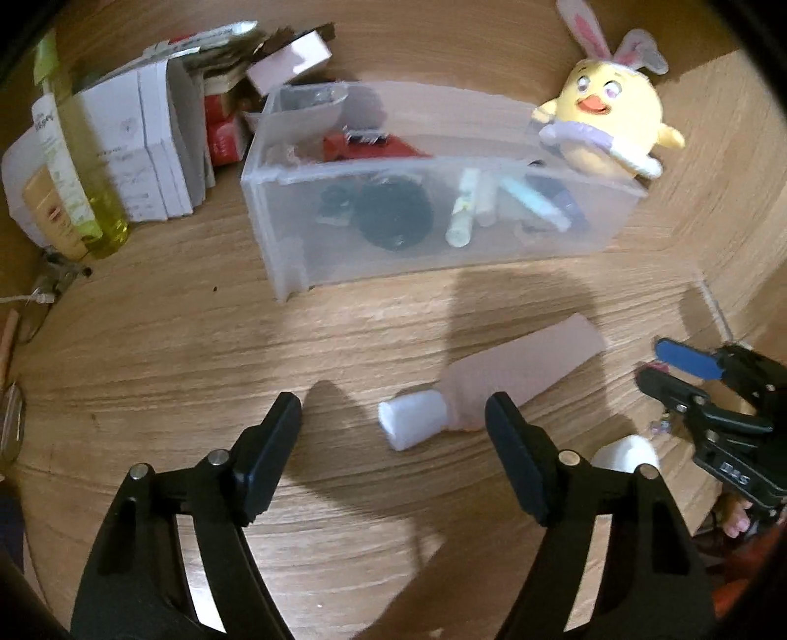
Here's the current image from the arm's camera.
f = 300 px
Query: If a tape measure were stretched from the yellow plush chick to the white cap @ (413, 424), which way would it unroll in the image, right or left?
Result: left
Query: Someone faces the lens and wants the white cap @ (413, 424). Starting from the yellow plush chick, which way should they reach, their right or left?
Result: right
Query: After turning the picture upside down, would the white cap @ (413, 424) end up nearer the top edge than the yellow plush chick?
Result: yes
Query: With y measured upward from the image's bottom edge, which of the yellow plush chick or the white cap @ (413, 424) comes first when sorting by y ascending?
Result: the white cap
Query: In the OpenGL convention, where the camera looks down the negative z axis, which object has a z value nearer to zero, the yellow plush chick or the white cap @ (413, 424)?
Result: the white cap
